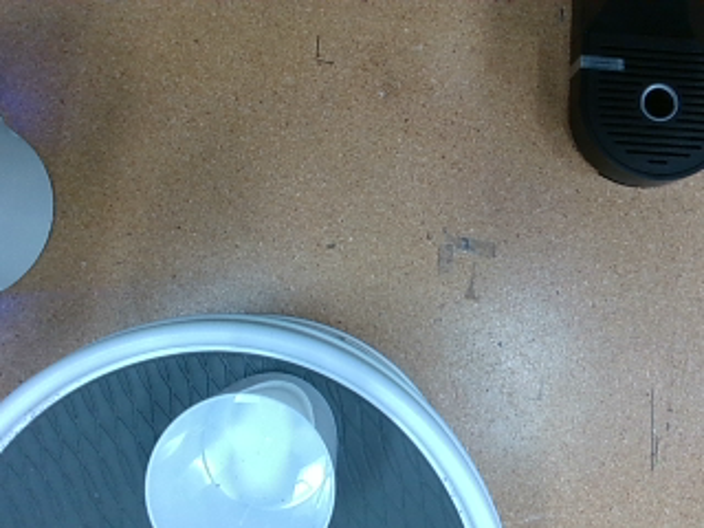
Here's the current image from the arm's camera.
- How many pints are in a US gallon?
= There are 8 US pints in a US gallon.
- What depth would a depth sensor at the camera report for the spot at pixel (441,441) (cm)? Just the number.
= 32.8
- Find the depth of the surface at (302,247). Use cm. Just the number.
= 52.1
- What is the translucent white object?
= A plastic cup or similar container
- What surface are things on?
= A speckled brown surface with scuff marks
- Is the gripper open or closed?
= I can't tell, as no gripper fingers are clearly visible in the photo.
